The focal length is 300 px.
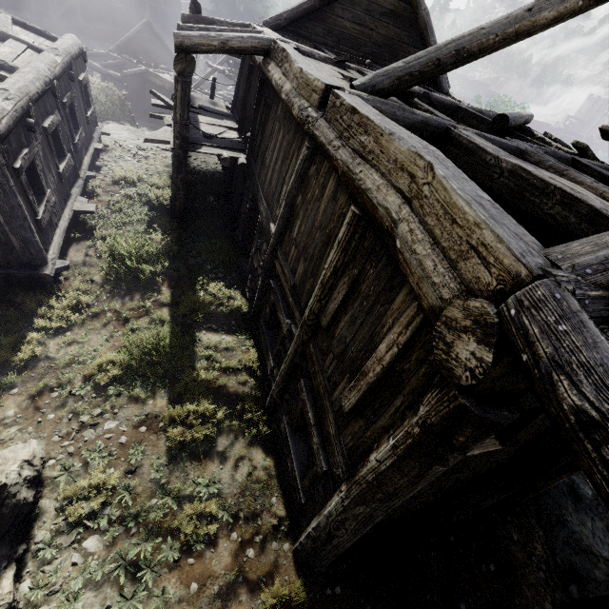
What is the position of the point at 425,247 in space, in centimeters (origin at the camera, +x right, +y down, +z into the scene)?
(106, -49, 266)

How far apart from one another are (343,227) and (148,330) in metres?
5.62

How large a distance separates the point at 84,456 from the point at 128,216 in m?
7.65

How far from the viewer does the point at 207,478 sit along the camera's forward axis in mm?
5449

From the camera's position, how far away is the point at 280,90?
6.82 metres

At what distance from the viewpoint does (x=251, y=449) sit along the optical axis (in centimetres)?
600

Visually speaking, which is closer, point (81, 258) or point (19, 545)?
point (19, 545)

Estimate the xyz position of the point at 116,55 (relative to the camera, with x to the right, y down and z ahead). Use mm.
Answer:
(-17031, -22549, 27594)

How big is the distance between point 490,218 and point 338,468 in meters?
3.28

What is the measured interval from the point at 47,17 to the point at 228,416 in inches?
1869

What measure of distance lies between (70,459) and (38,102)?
8.30 meters

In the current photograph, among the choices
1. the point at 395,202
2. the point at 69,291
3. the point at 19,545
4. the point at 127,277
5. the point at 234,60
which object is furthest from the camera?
the point at 234,60

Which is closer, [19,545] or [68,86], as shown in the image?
[19,545]

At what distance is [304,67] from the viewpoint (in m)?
6.02

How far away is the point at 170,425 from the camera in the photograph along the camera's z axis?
5.89 metres

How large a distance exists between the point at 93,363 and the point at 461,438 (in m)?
6.90

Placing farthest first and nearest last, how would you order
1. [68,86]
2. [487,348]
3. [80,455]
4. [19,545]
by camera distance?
[68,86], [80,455], [19,545], [487,348]

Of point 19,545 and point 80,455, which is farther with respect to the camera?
point 80,455

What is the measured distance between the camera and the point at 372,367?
3.24 m

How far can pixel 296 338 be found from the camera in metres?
5.19

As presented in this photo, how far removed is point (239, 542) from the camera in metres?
4.93

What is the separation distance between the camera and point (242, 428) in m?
6.23

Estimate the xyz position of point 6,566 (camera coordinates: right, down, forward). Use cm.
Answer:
(-374, 329, 382)
